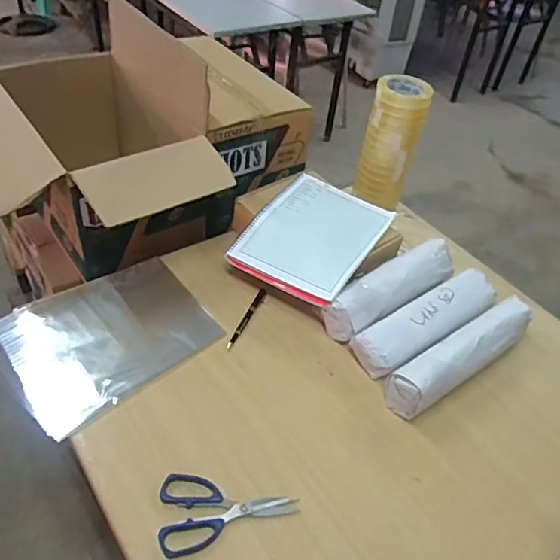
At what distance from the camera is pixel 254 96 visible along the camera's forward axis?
114.5 cm

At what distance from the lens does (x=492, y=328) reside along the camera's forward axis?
0.899m

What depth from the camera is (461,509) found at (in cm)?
75.1

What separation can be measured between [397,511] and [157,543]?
32.8 cm

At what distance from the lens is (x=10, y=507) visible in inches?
64.69

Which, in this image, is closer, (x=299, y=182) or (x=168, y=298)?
(x=168, y=298)

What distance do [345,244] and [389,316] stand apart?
179 millimetres

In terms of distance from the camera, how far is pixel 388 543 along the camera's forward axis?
705 millimetres

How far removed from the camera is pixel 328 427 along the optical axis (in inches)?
32.24

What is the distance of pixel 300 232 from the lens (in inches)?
41.64

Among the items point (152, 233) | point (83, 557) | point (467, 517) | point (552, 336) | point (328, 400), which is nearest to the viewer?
point (467, 517)

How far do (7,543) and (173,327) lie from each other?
1.148 m

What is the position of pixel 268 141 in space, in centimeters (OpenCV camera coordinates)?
(-2.7, -32.1, 121.7)

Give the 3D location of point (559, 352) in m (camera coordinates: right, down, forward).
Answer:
(0.527, 0.137, 0.987)

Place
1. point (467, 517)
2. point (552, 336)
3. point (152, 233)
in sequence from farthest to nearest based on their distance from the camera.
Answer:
point (152, 233)
point (552, 336)
point (467, 517)

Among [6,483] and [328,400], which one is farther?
[6,483]

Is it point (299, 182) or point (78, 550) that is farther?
point (78, 550)

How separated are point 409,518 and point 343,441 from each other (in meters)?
0.138

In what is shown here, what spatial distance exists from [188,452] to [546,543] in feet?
1.699

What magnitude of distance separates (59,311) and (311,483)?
20.89 inches

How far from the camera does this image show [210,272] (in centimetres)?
108.0

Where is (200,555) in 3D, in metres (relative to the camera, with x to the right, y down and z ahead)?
(-0.102, 0.353, 0.670)

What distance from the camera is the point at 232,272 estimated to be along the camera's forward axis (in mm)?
1083
